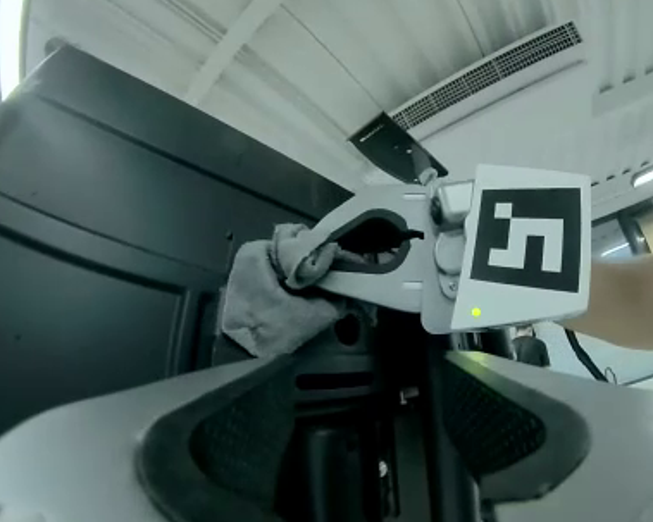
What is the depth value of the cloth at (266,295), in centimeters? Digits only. 19.4
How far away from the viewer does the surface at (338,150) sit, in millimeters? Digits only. 1905
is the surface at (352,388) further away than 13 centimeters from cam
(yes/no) yes
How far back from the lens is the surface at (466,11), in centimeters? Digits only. 86.2
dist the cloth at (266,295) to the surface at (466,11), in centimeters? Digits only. 164.7
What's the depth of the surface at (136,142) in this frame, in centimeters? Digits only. 24.9
